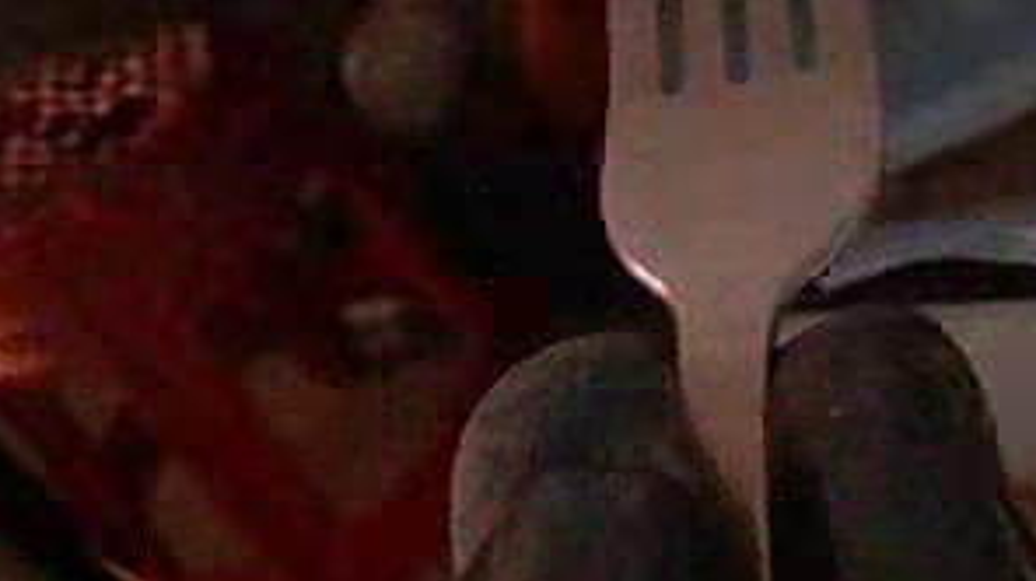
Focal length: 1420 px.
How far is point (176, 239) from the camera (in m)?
0.890
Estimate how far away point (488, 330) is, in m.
1.134
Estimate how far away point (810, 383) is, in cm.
9.0
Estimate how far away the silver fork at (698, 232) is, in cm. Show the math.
Real size ≈ 1.8 cm
Edges: (610, 232), (848, 232)
Apparent size = 848 - 610 = 238 px
Distance from the camera = focal length * real size / apparent size = 1420 * 1.8 / 238 = 10.7 cm
